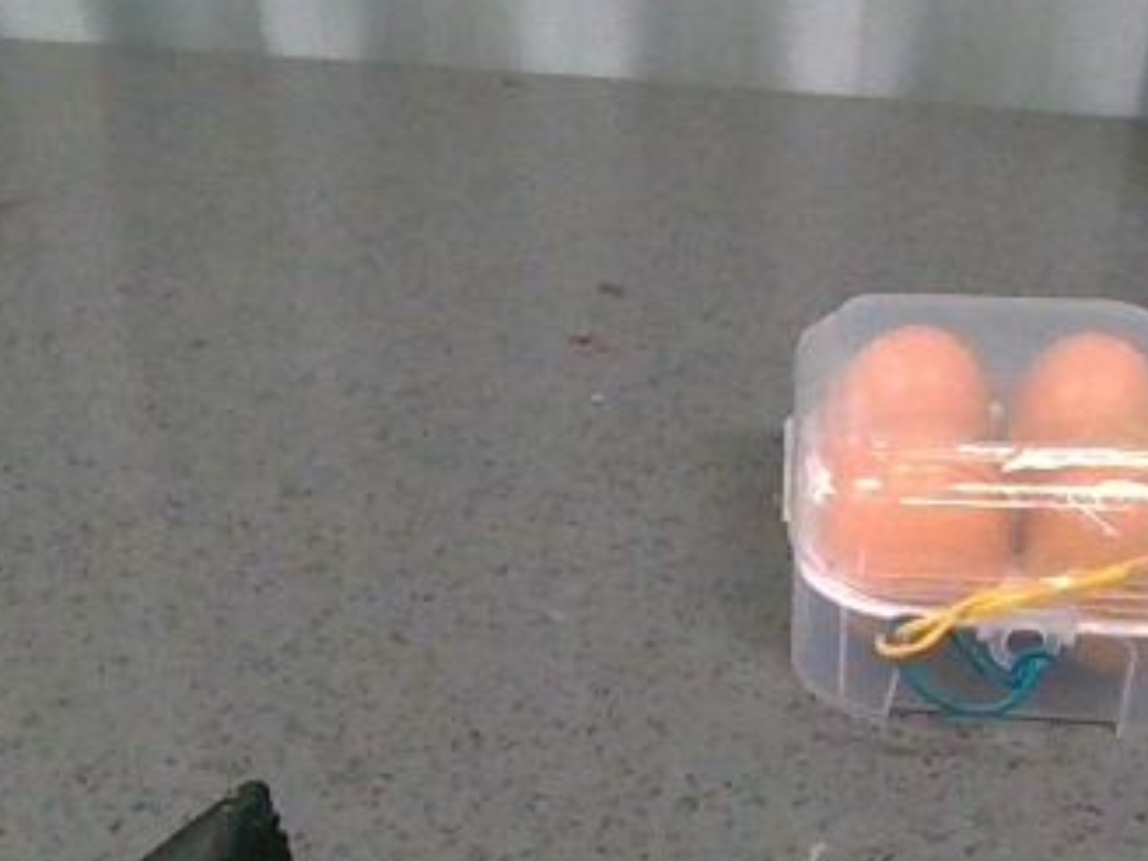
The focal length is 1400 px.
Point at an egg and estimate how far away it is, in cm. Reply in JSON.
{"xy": [915, 390], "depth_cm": 33.1}
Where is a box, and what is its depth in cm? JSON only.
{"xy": [1016, 470], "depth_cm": 30.0}
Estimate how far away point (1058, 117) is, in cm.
75.1
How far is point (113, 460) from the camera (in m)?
0.399
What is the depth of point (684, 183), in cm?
62.7
